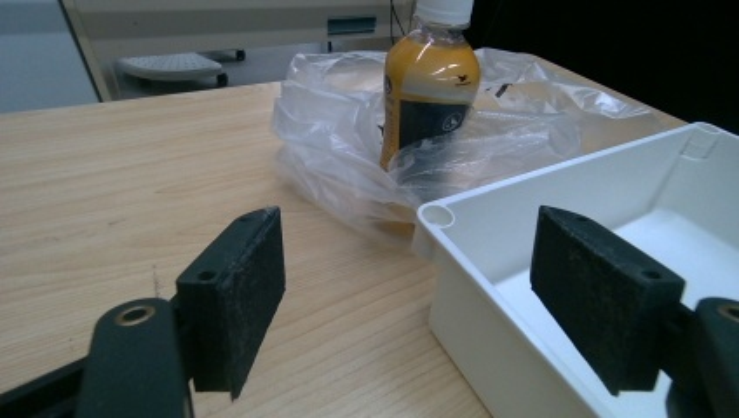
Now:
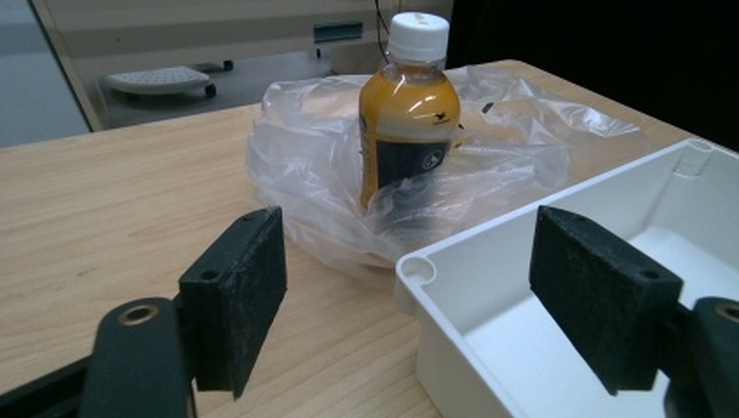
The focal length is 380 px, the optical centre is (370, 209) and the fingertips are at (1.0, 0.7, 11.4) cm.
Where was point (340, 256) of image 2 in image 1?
[360, 212]
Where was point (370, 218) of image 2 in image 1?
[391, 173]
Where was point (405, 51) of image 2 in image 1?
[433, 14]
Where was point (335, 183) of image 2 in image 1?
[358, 143]
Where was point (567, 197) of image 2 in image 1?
[578, 165]
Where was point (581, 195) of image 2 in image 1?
[591, 166]
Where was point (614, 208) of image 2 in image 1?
[621, 186]
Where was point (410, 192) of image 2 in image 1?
[430, 151]
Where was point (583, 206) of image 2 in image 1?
[591, 180]
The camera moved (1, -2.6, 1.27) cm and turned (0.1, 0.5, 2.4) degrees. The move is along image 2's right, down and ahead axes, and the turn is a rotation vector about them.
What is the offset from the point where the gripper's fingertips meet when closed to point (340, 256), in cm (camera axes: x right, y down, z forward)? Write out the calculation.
Same point in image 1: (360, 212)
Lens distortion: small
With the camera's turn undone = (360, 212) rotated by (-0.1, -0.5, -2.4) degrees = (357, 213)
Shift in y = 213 - 256 = -43 px
Pixels from centre = 213 - 209 = 4 px
Depth = (focal length * move down - pixels from centre * move ahead) / shift = (380 * (-2.6) - 4 * 1.27) / (-43) = (-988 - 5.08) / (-43) = -993.08 / (-43) = 23.1 cm
Right of the camera = (x - centre x) * depth / focal length = (340 - 370) * 23.1 / 380 = -1.8 cm
Down from the camera = (y - centre y) * depth / focal length = (256 - 209) * 23.1 / 380 = 2.9 cm
From the fingertips = (right, down, depth) - fingertips = (-1.8, 2.9, 23.1) - (1.0, 0.7, 11.4) = (-2.8, 2.2, 11.7) cm
If I closed now, would that point be between the fingertips? no
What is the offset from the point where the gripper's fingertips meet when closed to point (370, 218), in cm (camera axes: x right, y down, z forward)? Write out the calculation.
Same point in image 1: (391, 173)
Lens distortion: small
With the camera's turn undone = (391, 173) rotated by (-0.1, -0.5, -2.4) degrees = (386, 173)
Shift in y = 173 - 218 = -45 px
Pixels from centre = 173 - 209 = -36 px
Depth = (focal length * move down - pixels from centre * move ahead) / shift = (380 * (-2.6) - (-36) * 1.27) / (-45) = (-988 - (-45.72)) / (-45) = -942.28 / (-45) = 20.9 cm
Right of the camera = (x - centre x) * depth / focal length = (370 - 370) * 20.9 / 380 = 0.0 cm
Down from the camera = (y - centre y) * depth / focal length = (218 - 209) * 20.9 / 380 = 0.5 cm
From the fingertips = (right, down, depth) - fingertips = (0.0, 0.5, 20.9) - (1.0, 0.7, 11.4) = (-1.0, -0.2, 9.5) cm
If I closed now, would that point be between the fingertips? no
